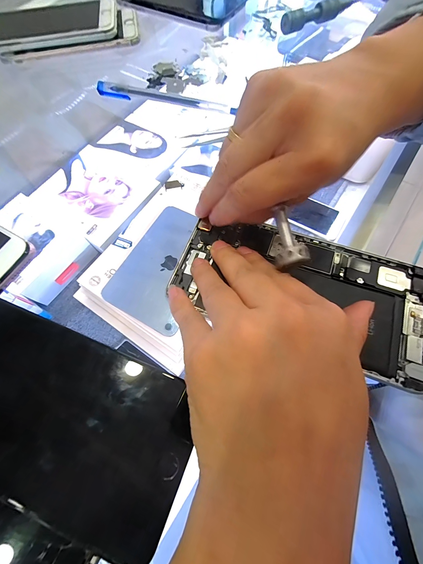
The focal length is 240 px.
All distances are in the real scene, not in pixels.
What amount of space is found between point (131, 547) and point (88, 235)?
445 mm

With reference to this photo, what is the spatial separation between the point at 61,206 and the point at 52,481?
483 millimetres

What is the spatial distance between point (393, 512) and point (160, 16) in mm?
499

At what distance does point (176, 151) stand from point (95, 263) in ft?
0.958

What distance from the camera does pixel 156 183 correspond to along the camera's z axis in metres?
0.489

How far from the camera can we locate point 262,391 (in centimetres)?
8.2

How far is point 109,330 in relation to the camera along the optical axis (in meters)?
0.432

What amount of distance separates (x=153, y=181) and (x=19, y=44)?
0.250 metres

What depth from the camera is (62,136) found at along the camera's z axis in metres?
0.550

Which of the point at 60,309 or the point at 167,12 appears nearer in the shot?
the point at 167,12

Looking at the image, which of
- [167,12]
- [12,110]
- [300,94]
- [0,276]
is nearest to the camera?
[300,94]

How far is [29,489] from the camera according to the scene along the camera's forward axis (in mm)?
110

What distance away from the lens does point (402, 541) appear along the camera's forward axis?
11.5 centimetres

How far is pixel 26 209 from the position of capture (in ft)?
1.511

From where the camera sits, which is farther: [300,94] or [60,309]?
[60,309]

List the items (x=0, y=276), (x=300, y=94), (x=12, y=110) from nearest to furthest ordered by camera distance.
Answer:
1. (x=300, y=94)
2. (x=0, y=276)
3. (x=12, y=110)

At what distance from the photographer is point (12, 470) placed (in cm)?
11.2

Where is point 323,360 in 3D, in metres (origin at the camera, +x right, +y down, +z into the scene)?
(0.040, 0.028, 0.086)

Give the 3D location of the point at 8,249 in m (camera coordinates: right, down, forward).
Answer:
(-0.140, -0.022, 0.169)

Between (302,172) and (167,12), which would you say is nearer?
(302,172)

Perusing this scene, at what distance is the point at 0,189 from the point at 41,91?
308 millimetres

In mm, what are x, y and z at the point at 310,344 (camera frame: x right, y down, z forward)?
(35, 22, 86)

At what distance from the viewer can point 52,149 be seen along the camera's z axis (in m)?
0.538
